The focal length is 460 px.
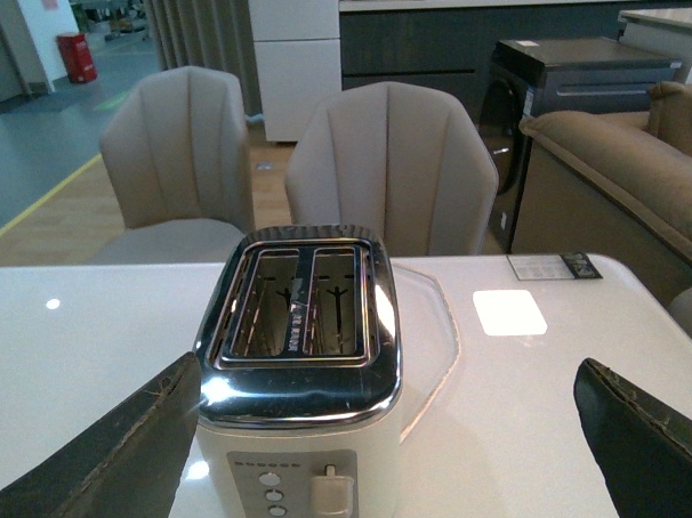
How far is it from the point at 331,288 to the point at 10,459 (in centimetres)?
38.2

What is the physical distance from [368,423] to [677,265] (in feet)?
3.626

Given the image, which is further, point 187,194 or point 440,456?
point 187,194

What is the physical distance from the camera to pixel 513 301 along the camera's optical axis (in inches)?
26.54

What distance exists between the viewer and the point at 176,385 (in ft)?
0.282

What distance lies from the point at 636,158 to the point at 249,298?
4.156ft

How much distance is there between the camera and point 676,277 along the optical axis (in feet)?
3.526

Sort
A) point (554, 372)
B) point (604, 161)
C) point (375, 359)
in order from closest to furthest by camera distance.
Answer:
1. point (375, 359)
2. point (554, 372)
3. point (604, 161)

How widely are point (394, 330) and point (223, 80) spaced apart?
4.010 ft

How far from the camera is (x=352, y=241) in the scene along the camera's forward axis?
1.477ft

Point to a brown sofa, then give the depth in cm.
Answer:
(624, 185), 125.4 cm

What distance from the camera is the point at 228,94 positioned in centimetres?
133.6

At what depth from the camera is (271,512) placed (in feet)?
1.063

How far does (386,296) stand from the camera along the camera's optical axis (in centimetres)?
38.1

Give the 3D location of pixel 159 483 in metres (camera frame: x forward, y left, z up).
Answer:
(0.081, 0.034, -0.041)

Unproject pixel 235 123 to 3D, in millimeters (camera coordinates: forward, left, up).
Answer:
(1344, 323, 397)

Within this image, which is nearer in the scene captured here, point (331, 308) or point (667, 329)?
point (331, 308)

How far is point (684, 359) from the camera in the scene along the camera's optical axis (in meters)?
0.573
